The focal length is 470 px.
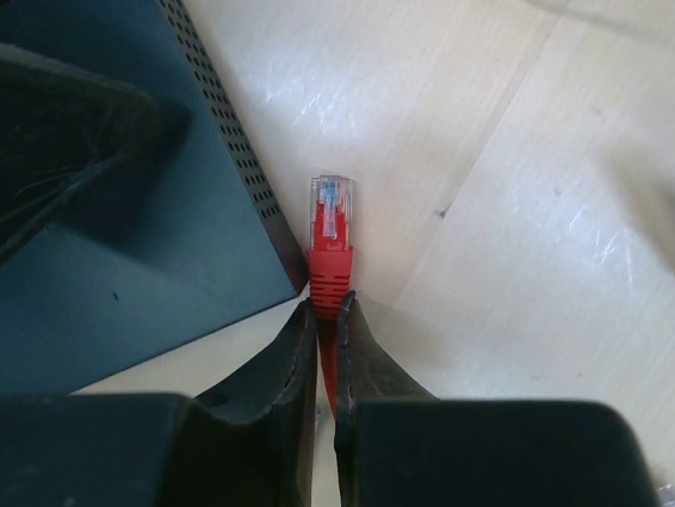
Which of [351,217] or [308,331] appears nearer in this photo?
[308,331]

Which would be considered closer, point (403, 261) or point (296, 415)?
point (296, 415)

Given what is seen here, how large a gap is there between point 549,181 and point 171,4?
11.6cm

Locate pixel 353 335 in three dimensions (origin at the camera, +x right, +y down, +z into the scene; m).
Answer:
(0.004, 0.019, 0.111)

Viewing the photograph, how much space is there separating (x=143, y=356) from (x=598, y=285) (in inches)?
5.37

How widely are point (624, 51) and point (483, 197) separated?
0.05 meters

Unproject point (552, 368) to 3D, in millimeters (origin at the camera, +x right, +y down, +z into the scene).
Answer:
(68, 36, 147)

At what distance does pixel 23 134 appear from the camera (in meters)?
0.08

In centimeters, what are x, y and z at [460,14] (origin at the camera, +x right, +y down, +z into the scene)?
(3.5, -6.7, 13.0)

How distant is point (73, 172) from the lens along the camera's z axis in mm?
97

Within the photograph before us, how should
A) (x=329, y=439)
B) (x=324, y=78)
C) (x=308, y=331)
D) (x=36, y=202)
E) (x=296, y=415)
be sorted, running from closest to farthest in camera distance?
(x=329, y=439), (x=296, y=415), (x=36, y=202), (x=308, y=331), (x=324, y=78)

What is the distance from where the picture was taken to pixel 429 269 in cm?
14.6

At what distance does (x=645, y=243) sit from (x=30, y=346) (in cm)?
18.5

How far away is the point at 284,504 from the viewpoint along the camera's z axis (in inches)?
2.55

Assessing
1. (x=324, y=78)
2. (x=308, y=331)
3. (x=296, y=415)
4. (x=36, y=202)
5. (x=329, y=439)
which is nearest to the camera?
(x=329, y=439)

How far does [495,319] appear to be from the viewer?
146 millimetres

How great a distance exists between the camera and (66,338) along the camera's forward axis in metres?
0.14

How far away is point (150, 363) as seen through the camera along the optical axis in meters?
0.16

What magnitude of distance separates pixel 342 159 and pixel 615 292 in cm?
9.2

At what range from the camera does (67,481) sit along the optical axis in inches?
1.22

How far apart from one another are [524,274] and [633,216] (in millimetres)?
35

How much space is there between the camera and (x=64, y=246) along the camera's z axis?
0.13 m

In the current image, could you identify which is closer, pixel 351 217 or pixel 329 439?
pixel 329 439
